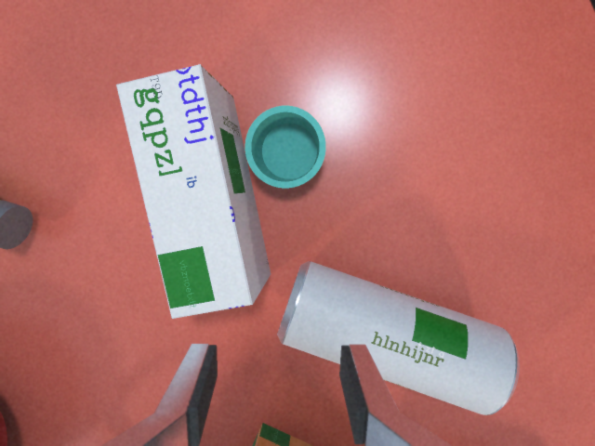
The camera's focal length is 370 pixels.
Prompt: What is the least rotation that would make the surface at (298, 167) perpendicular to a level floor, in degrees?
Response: 90

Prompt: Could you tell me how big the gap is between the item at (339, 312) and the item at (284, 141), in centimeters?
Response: 5

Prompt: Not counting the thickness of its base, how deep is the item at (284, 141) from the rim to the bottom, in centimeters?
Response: 3

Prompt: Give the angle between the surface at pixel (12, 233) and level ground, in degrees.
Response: 90

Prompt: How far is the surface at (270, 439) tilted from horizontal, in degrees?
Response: 90

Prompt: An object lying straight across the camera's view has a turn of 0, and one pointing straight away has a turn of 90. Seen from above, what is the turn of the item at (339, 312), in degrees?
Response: 19

